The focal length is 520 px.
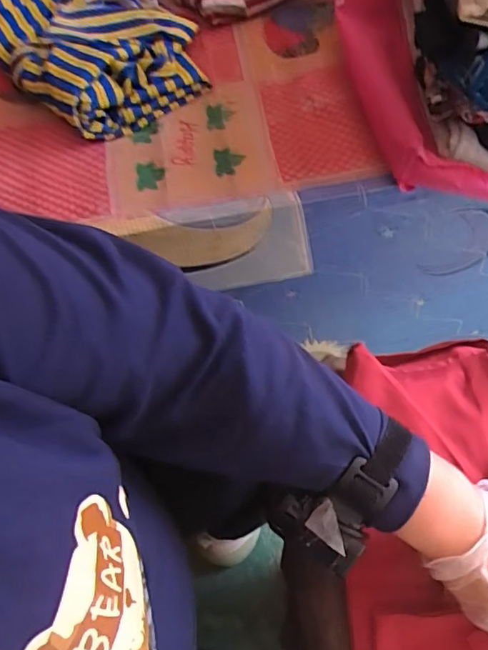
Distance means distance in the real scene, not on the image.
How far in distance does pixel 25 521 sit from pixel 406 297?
1.878 ft

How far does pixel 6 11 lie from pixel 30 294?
560mm

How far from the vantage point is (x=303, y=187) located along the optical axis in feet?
1.839

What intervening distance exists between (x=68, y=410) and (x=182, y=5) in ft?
2.034

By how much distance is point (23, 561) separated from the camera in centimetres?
20.7

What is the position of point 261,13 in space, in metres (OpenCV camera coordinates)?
(0.038, -0.355, 0.696)

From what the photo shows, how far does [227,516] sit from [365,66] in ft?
1.597

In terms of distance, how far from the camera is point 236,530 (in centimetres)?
72.4

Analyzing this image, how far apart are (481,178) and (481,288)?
231 mm

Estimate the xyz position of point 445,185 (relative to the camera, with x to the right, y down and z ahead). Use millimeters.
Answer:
(203, -129, 503)

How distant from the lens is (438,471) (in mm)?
332

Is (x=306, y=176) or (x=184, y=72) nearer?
(x=306, y=176)

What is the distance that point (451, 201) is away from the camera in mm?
553

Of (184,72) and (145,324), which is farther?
(184,72)

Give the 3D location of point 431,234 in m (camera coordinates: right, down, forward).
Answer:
(0.225, -0.098, 0.592)

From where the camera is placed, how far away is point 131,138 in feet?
2.049

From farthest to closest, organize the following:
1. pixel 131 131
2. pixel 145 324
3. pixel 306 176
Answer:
pixel 131 131 → pixel 306 176 → pixel 145 324

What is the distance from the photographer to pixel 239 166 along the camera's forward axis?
57.8cm

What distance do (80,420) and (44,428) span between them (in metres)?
0.018

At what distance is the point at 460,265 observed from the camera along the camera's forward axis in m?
0.637

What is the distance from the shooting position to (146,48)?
0.644 m

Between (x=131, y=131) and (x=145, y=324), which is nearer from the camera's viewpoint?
(x=145, y=324)

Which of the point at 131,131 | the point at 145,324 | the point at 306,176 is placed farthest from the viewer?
the point at 131,131
